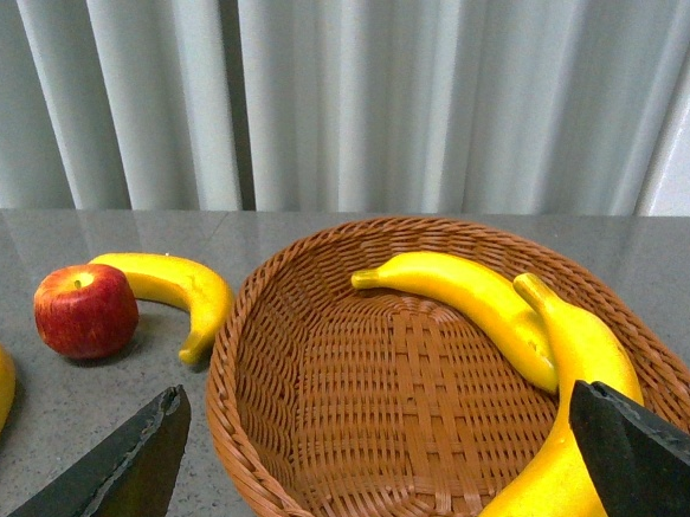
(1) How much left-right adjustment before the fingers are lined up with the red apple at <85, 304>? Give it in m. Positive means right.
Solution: -0.180
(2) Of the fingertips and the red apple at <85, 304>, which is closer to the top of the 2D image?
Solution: the red apple at <85, 304>
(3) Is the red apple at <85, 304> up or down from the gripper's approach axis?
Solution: down
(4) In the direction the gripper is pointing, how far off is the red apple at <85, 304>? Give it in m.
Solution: 0.205
